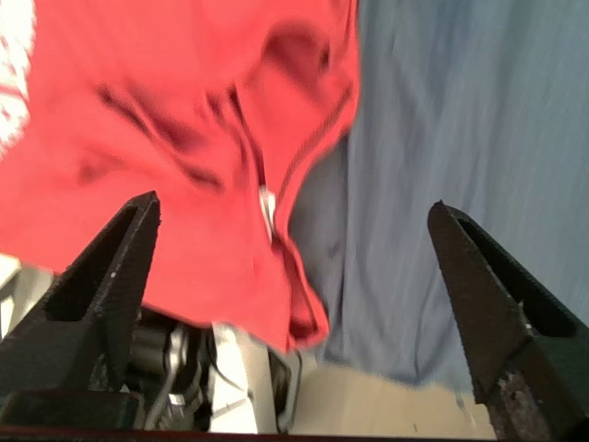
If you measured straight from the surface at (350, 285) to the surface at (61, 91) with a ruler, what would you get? Around 22.1 centimetres.
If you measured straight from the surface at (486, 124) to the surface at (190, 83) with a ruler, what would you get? Around 16.0 centimetres.
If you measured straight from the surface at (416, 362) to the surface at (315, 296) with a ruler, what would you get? Around 8.6 centimetres.
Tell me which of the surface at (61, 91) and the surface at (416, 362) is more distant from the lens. The surface at (416, 362).
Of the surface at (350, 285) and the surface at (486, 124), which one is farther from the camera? The surface at (350, 285).
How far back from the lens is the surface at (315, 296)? Around 25.9 centimetres.
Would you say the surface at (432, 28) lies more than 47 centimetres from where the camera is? No.
